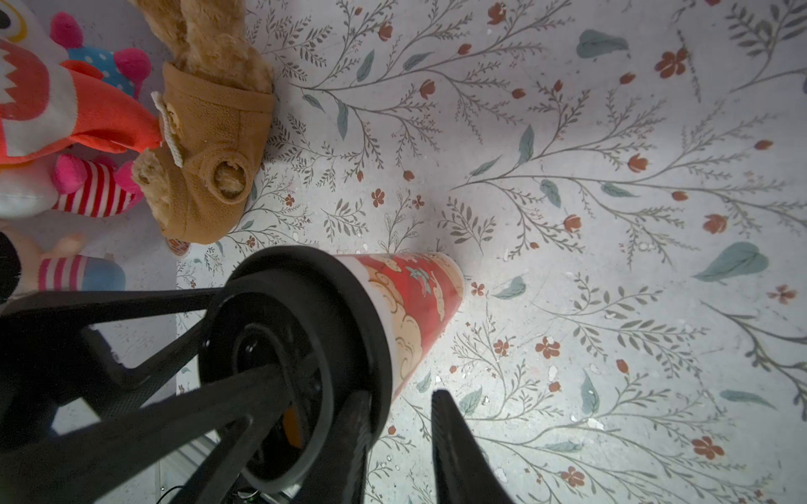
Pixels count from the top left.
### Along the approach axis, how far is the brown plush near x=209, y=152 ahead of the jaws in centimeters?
23.9 cm in the pointing direction.

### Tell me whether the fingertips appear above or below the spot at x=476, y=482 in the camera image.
The fingertips appear above the spot at x=476, y=482 in the camera image.

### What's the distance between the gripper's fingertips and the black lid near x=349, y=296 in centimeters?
Something like 4.0 cm.

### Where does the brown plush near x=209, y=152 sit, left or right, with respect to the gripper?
Confirmed: left.

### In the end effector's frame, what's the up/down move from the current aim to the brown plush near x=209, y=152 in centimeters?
Around 3.9 cm up, I think.

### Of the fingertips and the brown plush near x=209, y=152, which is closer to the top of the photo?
The brown plush near x=209, y=152 is nearer the top of the photo than the fingertips.

